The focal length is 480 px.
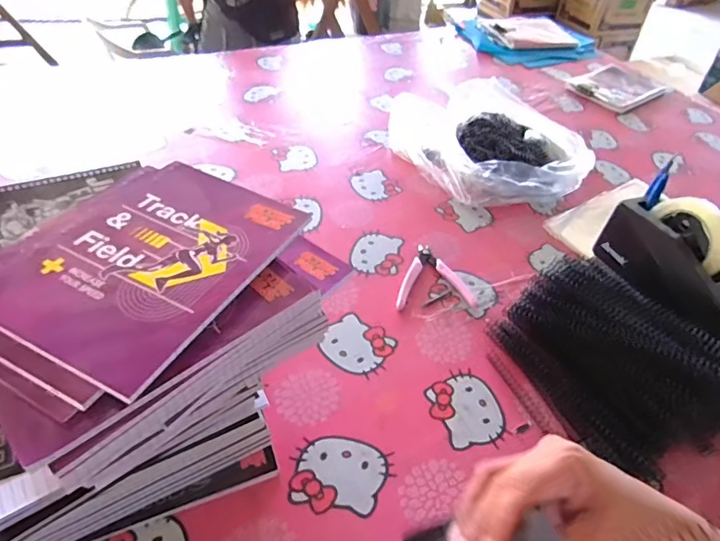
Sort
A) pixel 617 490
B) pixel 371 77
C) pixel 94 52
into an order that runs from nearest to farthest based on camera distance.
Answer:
pixel 617 490 < pixel 371 77 < pixel 94 52

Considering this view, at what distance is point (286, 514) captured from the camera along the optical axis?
1.416 feet

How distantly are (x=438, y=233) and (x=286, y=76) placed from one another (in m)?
0.59

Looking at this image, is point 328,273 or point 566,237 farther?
point 566,237

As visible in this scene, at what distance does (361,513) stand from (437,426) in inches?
4.40

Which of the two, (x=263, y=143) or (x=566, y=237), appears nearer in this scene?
(x=566, y=237)

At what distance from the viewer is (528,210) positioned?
0.75m

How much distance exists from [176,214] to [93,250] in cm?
6.5

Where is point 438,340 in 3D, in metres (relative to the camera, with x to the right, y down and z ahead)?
(0.095, 0.082, 0.566)

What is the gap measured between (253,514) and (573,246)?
55.0cm

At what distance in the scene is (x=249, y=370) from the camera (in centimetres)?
37.4

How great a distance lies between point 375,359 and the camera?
1.785ft

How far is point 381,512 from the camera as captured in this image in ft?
1.43

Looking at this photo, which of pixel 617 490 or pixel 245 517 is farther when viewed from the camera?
pixel 245 517

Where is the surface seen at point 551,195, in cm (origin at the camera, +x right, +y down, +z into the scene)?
(30.9, -12.1, 74.8)

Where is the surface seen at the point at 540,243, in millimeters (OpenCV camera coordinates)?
(268, -40, 691)

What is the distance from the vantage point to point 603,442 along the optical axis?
0.47m

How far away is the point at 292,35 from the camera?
1.70 m

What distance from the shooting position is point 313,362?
1.776ft

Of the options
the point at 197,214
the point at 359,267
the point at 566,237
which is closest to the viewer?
the point at 197,214

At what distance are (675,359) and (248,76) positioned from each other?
3.186ft

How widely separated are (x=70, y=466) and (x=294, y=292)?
17.0cm

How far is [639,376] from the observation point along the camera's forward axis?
0.47 metres
